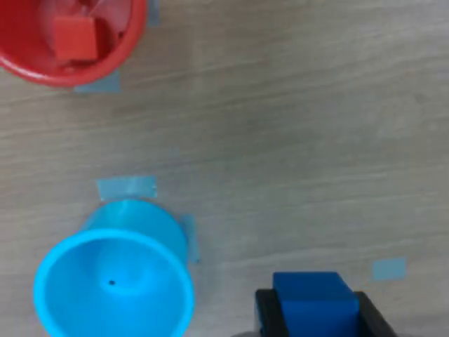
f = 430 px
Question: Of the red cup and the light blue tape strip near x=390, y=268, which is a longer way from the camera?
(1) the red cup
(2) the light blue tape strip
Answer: 2

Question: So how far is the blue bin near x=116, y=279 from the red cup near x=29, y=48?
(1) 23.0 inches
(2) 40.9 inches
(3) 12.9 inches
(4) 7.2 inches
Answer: 4

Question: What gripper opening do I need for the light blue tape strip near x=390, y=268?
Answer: 0.7 inches

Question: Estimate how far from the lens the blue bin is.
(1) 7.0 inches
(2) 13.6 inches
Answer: 2

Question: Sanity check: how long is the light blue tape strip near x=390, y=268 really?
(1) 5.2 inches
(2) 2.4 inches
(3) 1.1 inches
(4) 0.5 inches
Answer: 3

